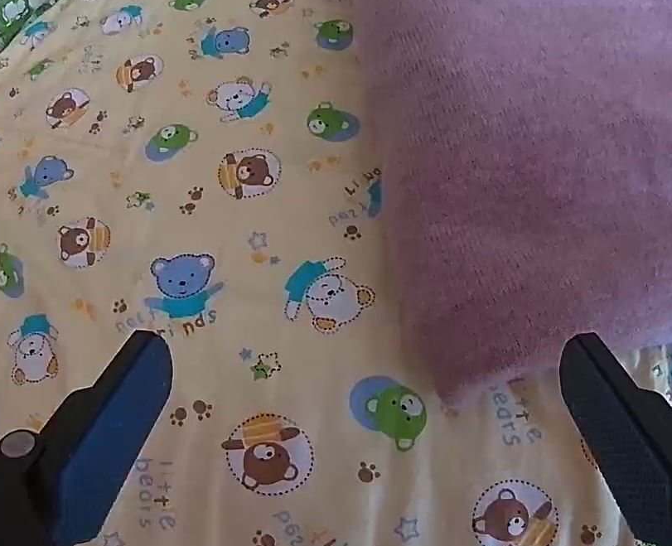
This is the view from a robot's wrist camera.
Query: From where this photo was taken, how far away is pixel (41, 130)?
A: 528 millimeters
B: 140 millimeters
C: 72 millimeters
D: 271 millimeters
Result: D
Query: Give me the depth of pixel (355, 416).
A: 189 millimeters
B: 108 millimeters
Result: A
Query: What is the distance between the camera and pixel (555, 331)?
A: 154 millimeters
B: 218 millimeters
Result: A
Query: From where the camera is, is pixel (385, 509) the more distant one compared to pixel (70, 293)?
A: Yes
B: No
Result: B
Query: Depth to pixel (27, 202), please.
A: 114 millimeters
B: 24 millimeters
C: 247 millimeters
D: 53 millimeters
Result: C
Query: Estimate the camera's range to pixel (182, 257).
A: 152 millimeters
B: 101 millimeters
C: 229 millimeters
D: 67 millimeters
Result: C
